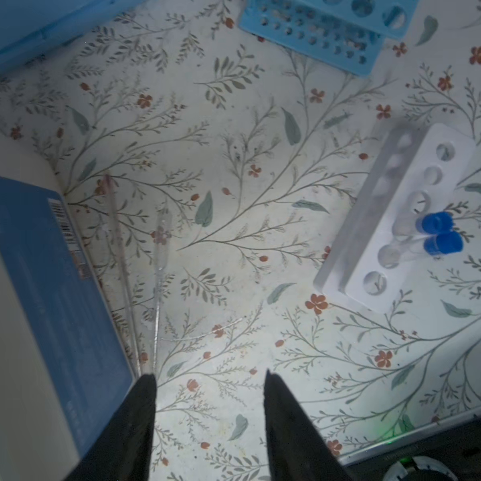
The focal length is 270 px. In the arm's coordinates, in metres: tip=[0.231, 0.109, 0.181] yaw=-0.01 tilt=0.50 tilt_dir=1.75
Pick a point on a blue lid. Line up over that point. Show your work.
Blue lid: at (439, 244)
Spot straight below the gripper: (225, 293)
Offset right in the picture ≈ 0.137 m
Offset up in the picture ≈ 0.046 m
Picture right, in the arm's axes = (cos(yaw), sin(yaw)) = (cos(-0.01), sin(-0.01)) = (1.000, -0.010)
Picture up, in the arm's axes = (-sin(yaw), cos(yaw)) = (0.010, 1.000)
Move = offset right × picture right + offset up × picture up = 0.137 × (1.000, -0.010) + 0.046 × (0.010, 1.000) = (0.137, 0.045) m
New position = tip + move = (0.231, 0.109) + (0.137, 0.045) = (0.368, 0.154) m
Length of the move = √(0.137² + 0.045²) = 0.144 m
Lined up already (within 0.02 m)? 0.144 ≥ 0.02, so no
